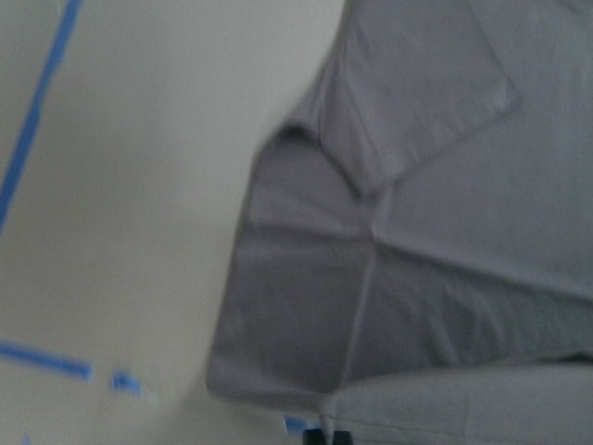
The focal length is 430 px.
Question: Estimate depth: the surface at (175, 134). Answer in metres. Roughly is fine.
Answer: I'd estimate 0.33 metres.

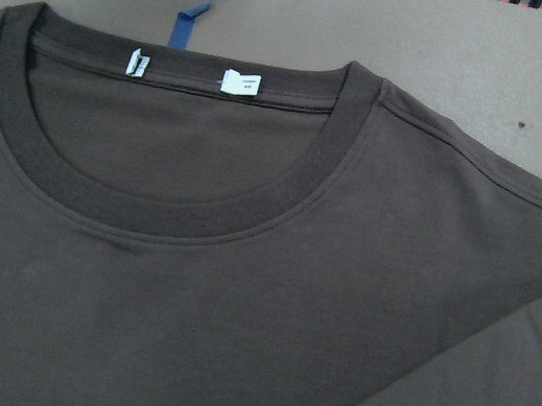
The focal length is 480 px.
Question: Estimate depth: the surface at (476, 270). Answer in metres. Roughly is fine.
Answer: I'd estimate 0.22 metres.

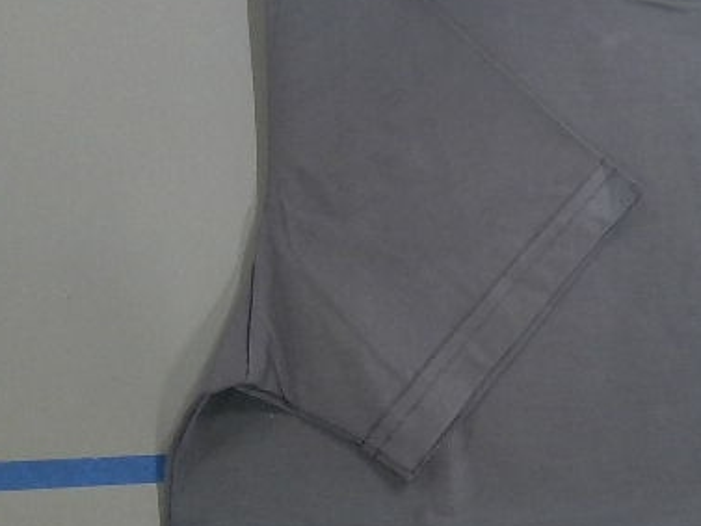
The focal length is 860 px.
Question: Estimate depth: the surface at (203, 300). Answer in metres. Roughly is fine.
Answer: I'd estimate 0.34 metres.

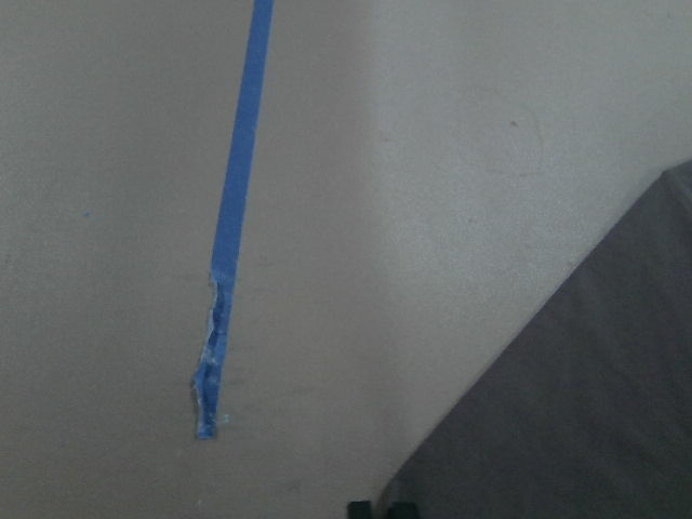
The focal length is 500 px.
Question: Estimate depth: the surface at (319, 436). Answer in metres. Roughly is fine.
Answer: I'd estimate 0.17 metres.

